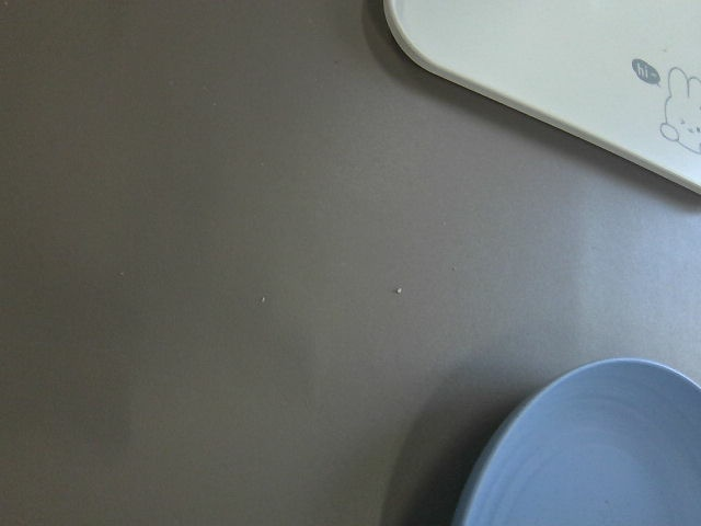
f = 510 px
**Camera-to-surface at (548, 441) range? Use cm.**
Approx. 25.7 centimeters

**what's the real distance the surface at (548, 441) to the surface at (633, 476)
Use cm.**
Approx. 7.0 centimeters

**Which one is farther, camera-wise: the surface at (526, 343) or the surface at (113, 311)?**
The surface at (526, 343)

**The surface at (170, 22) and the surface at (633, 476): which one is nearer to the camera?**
The surface at (170, 22)

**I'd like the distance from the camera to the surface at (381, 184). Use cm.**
Approx. 25.3 centimeters

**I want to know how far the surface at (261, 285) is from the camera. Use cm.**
Approx. 21.9 centimeters

